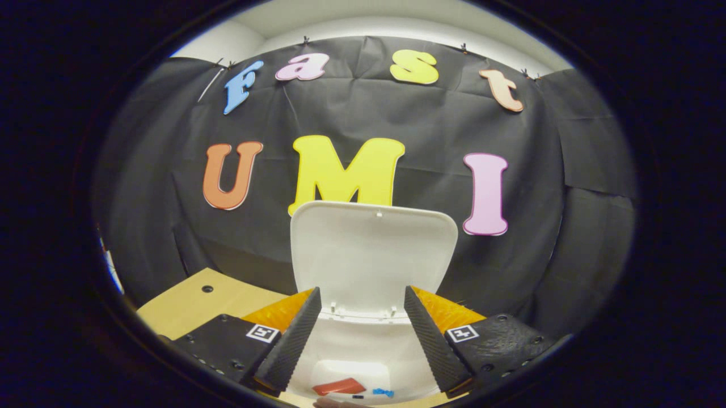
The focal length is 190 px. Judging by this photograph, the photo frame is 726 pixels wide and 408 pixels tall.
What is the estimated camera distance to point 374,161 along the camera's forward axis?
20.25 inches

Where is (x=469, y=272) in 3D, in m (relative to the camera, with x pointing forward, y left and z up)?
(0.530, -0.374, -0.254)

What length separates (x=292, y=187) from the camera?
1.794 feet

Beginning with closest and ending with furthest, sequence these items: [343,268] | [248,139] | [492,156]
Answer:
[343,268] → [492,156] → [248,139]

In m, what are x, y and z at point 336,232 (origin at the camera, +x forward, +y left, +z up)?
(0.197, 0.032, -0.028)

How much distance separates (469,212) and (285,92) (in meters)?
0.837

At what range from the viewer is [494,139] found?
0.456m

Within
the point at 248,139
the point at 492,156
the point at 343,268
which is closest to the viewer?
the point at 343,268

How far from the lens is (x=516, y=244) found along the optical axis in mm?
487

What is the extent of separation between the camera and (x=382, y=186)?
0.522 m

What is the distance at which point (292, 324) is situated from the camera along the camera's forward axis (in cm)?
7.6

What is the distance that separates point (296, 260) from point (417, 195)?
0.411 m

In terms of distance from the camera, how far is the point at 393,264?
8.07 inches

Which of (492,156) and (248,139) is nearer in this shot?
(492,156)

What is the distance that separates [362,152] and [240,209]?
48.8 cm

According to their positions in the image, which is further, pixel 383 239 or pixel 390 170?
pixel 390 170

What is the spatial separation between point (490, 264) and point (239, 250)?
3.118 feet

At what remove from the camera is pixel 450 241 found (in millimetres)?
190

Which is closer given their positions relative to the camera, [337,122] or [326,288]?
[326,288]

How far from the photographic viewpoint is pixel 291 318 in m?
0.085

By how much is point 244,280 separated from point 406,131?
89.2cm

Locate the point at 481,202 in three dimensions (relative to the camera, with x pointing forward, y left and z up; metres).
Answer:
(0.480, -0.365, 0.027)

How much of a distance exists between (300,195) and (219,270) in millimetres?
607
